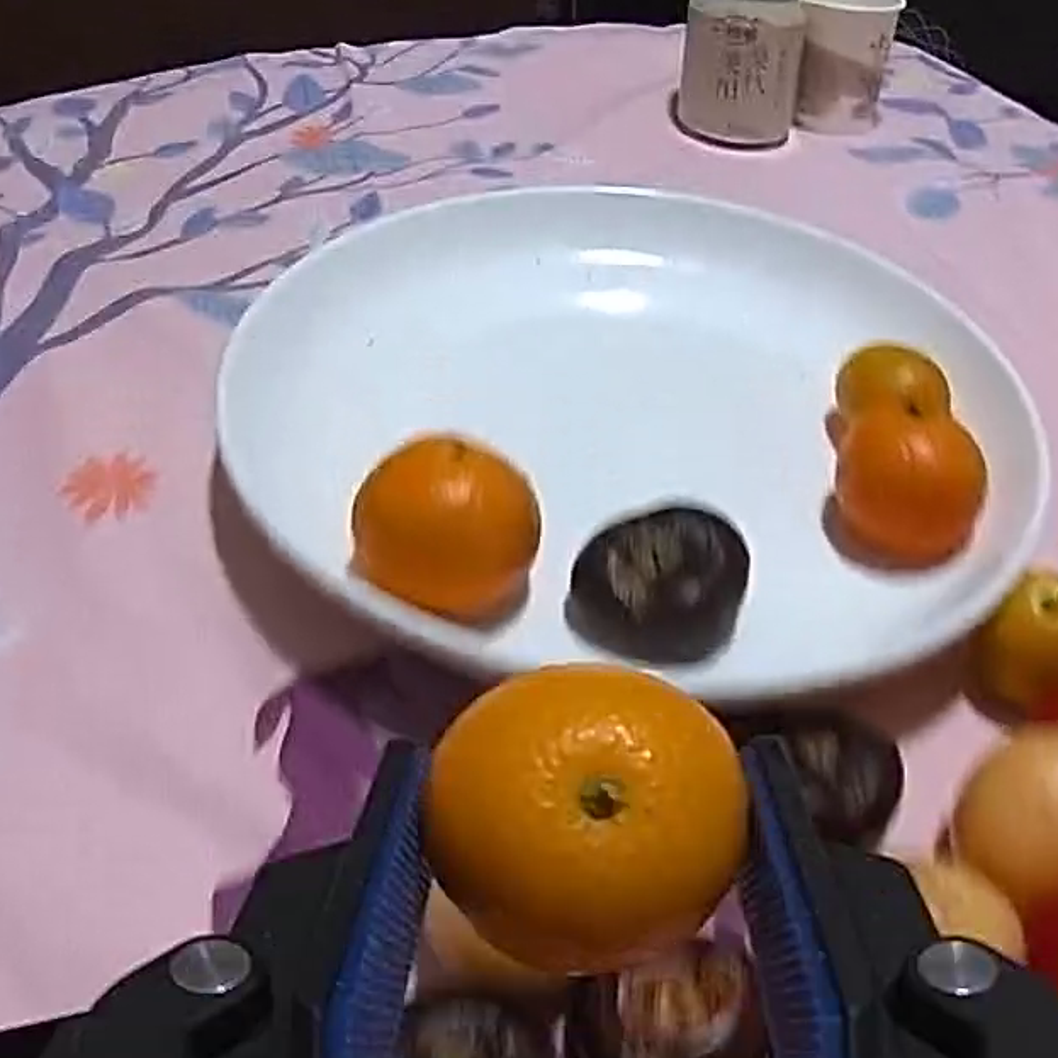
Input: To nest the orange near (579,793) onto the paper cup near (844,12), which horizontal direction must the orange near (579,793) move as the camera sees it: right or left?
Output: right
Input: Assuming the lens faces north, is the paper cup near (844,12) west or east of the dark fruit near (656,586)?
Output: east
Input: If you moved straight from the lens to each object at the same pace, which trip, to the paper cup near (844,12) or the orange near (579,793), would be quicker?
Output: the orange
